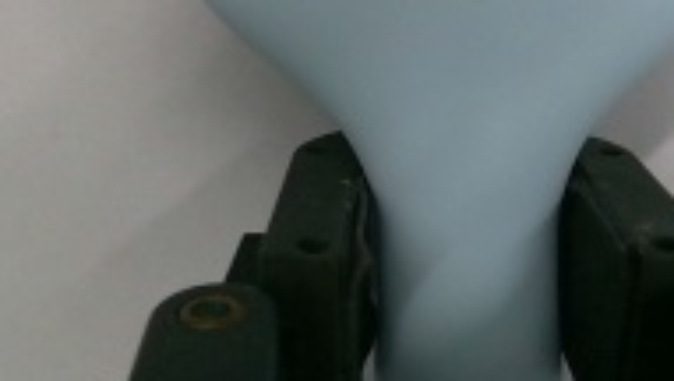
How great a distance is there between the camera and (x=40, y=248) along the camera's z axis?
0.387 feet

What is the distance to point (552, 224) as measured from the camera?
0.084 meters

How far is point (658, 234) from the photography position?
0.236 ft

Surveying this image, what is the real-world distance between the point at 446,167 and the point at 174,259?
0.052 meters

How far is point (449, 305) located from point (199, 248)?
4.6 centimetres

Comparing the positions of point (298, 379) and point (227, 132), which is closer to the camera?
point (298, 379)

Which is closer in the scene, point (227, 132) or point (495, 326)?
point (495, 326)

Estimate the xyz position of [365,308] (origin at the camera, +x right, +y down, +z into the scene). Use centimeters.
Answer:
(0.3, 1.3, 8.2)

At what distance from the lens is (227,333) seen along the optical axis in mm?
68

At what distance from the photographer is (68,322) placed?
11.8 centimetres

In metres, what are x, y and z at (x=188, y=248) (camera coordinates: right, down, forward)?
(-0.021, 0.009, 0.116)

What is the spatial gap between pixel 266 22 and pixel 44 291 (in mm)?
62

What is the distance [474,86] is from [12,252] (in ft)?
0.253

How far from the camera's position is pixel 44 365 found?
4.67 inches

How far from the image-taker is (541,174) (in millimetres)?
80

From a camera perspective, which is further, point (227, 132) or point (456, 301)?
point (227, 132)

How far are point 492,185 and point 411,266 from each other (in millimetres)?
13

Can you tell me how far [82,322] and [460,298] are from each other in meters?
0.063

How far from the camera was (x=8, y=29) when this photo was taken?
0.117m

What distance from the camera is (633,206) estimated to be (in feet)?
0.254

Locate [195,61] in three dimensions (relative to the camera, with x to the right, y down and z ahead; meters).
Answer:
(-0.020, -0.019, 0.115)
